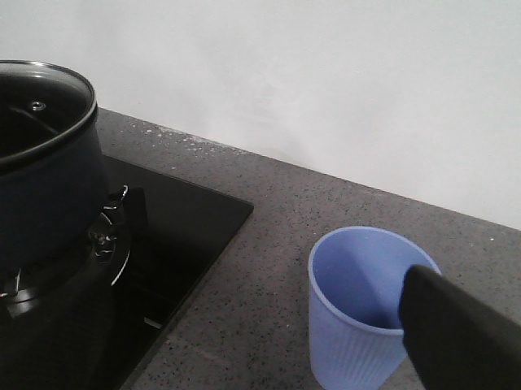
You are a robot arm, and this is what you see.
<question>To look directly at the pale blue ribbed cup, should a person sharing the camera's viewpoint turn right or left?</question>
<answer>Right.</answer>
<question>Would the NumPy slice img[:, :img.shape[1] // 2] include the pale blue ribbed cup?</question>
<answer>No.</answer>
